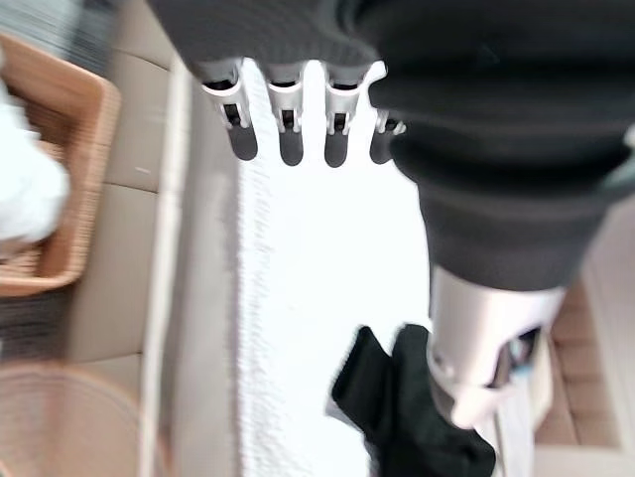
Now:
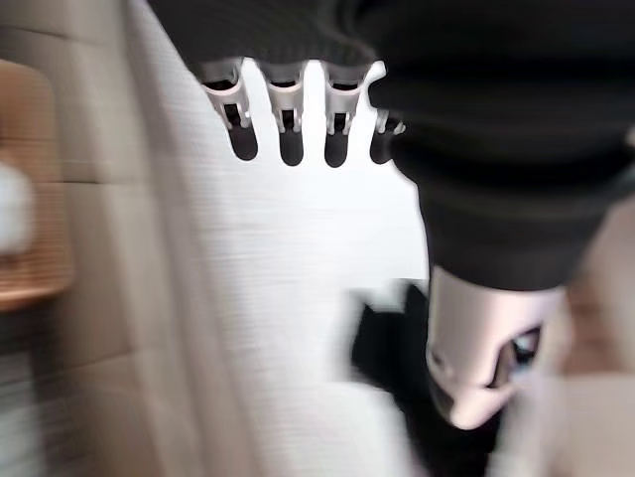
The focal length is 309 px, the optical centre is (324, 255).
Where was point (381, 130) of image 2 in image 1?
on the gripper
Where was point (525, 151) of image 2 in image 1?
on the gripper
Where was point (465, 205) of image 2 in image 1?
on the gripper
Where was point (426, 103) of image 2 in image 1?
on the gripper
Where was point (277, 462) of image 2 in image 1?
out of view
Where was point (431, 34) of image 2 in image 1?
on the gripper
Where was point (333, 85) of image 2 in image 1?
on the gripper
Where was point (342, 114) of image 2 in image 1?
on the gripper
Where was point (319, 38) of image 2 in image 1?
on the gripper
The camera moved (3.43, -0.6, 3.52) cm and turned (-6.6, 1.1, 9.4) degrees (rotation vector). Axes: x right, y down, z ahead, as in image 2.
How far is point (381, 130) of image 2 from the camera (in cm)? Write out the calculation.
In image 1: it moves with the camera, so can't triangulate
Estimated depth ≈ 15.3 cm
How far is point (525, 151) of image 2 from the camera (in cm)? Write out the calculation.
In image 1: it moves with the camera, so can't triangulate
Estimated depth ≈ 5.8 cm
